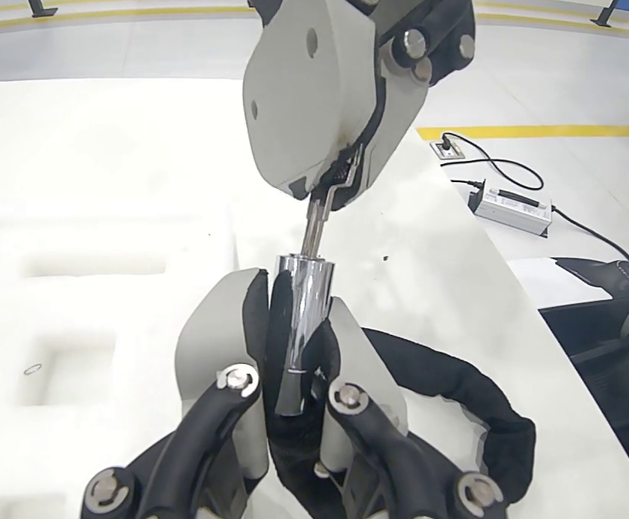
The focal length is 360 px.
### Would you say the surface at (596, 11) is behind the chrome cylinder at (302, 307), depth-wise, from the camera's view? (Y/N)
Y

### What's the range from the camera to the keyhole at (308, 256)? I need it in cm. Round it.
11cm

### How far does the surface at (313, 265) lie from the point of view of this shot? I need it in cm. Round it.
11cm

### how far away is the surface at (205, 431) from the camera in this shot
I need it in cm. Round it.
7cm

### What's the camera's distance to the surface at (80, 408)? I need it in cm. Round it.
19cm

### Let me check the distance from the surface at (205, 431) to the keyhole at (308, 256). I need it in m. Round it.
0.06m

